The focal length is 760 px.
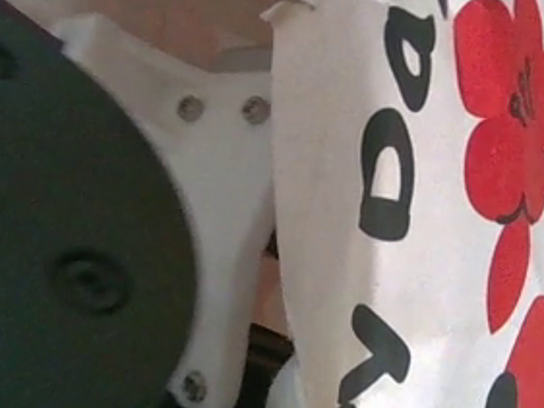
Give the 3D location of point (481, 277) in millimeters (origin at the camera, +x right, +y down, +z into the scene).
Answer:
(30, 11, 109)

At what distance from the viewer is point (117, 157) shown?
0.076 m

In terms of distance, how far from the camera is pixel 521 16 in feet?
0.413

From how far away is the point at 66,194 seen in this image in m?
0.069

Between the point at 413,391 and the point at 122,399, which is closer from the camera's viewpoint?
the point at 122,399

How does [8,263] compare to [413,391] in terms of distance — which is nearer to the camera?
[8,263]

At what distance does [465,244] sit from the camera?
104 mm

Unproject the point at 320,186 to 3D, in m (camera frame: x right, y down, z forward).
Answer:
(0.005, -0.002, 0.084)

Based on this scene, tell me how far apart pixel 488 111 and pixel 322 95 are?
36 millimetres

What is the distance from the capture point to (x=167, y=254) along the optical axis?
71mm

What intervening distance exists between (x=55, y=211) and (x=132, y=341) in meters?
0.014

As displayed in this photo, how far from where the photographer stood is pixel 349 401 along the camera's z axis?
0.271 ft

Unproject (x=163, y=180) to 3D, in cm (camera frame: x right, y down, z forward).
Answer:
(-1.1, -0.2, 7.8)

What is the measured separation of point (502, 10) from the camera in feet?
0.388

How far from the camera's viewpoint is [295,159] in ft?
0.278

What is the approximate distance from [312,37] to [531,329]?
0.223ft

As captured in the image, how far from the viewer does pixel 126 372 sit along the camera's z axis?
2.36 inches
